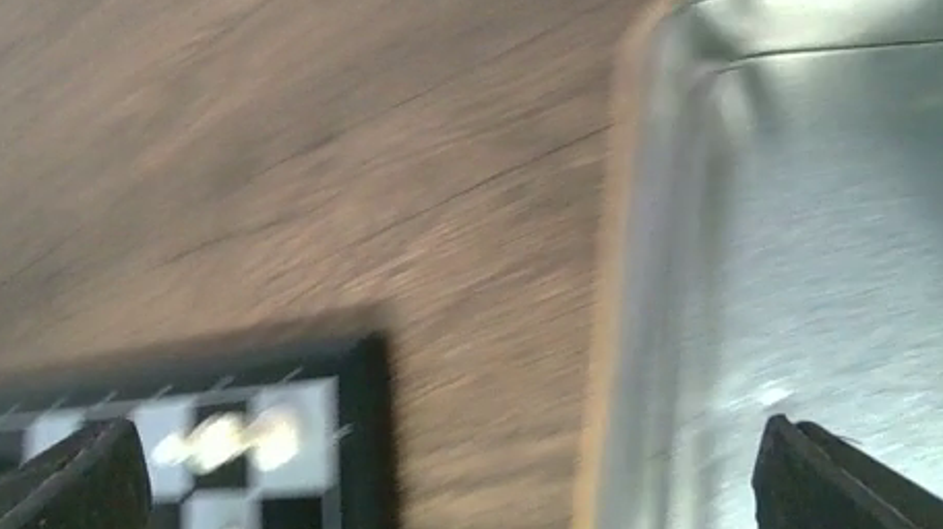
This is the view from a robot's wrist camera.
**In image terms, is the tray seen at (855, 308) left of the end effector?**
no

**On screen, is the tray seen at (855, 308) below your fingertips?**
no

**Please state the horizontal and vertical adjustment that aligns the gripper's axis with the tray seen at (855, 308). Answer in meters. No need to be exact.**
right 0.10m / down 0.04m

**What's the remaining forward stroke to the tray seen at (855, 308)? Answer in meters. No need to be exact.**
0.09m

